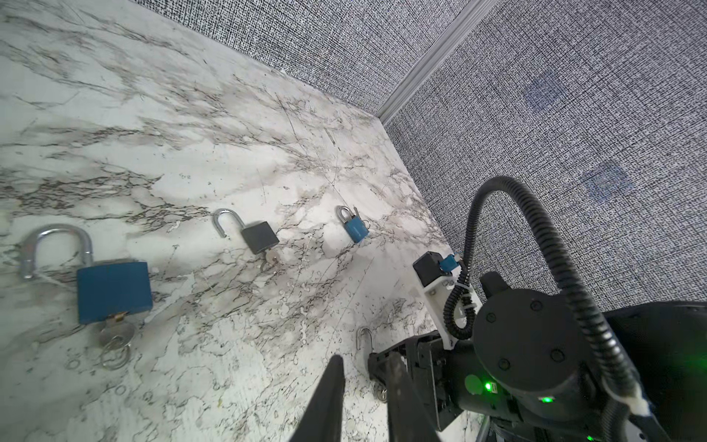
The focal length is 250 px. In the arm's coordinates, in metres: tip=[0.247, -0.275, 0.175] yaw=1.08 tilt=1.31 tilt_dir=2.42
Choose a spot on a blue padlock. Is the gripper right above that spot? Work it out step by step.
Blue padlock: pixel (354, 226)
Spot straight below the gripper: (362, 370)
Error right in the picture: about 0.115 m (as if seen from straight overhead; perspective puts the point's pixel left of the landing spot)
Error up in the picture: about 0.249 m
Picture right, in the arm's axes = (cos(yaw), sin(yaw)) = (cos(1.08), sin(1.08)) = (0.471, 0.882)
Picture up, in the arm's axes = (-sin(yaw), cos(yaw)) = (-0.882, 0.471)
Move = error right * picture right + error up * picture up = 0.115 * (0.471, 0.882) + 0.249 * (-0.882, 0.471) = (-0.165, 0.219) m
New position = tip + move = (0.247, -0.275) + (-0.165, 0.219) = (0.082, -0.056) m
Distance to move = sqrt((-0.165)^2 + 0.219^2) = 0.274 m
Lined up (within 0.02 m)? 0.274 >= 0.02, so no
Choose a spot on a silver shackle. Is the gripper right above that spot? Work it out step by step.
Silver shackle: pixel (87, 255)
Spot straight below the gripper: (362, 370)
Error right in the picture: about -0.124 m
Error up in the picture: about 0.084 m
Picture right, in the arm's axes = (cos(yaw), sin(yaw)) = (cos(1.08), sin(1.08)) = (0.471, 0.882)
Picture up, in the arm's axes = (-sin(yaw), cos(yaw)) = (-0.882, 0.471)
Move = error right * picture right + error up * picture up = -0.124 * (0.471, 0.882) + 0.084 * (-0.882, 0.471) = (-0.132, -0.070) m
New position = tip + move = (0.247, -0.275) + (-0.132, -0.070) = (0.115, -0.345) m
Distance to move = sqrt((-0.132)^2 + (-0.070)^2) = 0.149 m
Lined up (within 0.02 m)? 0.149 >= 0.02, so no
